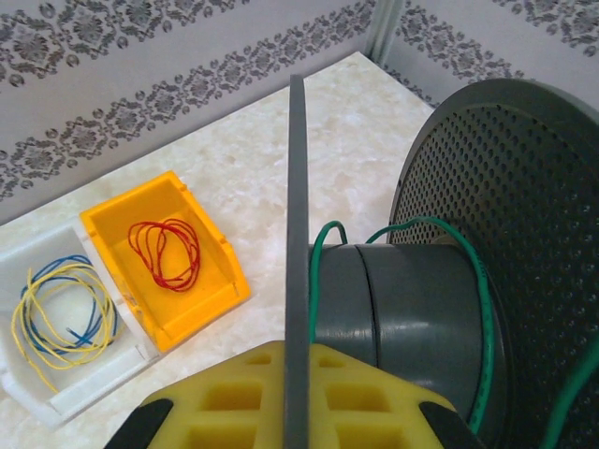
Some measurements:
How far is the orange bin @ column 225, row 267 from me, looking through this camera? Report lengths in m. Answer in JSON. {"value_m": 0.449}
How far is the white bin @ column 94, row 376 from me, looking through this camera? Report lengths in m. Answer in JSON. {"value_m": 0.371}
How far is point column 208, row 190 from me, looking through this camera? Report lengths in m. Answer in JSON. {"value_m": 0.547}
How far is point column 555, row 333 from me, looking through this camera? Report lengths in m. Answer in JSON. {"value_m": 0.095}
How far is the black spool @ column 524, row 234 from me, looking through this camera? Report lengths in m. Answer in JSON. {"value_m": 0.106}
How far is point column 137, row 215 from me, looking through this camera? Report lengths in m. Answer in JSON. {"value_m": 0.467}
